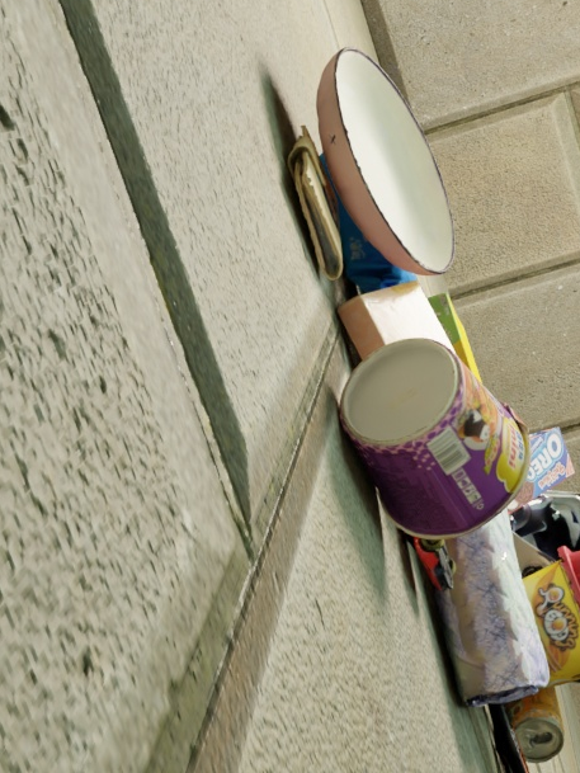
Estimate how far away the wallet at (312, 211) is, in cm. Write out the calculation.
Opposite edges: (297, 135), (338, 280)
Actual span ~ 11.0 cm
Apparent span = sqrt((338 - 297)**2 + (280 - 135)**2) = 151 px
Focal length ~ 1160 px
Distance = focal length * actual span / apparent span = 1160 * 11.0 / 151 = 84.5 cm
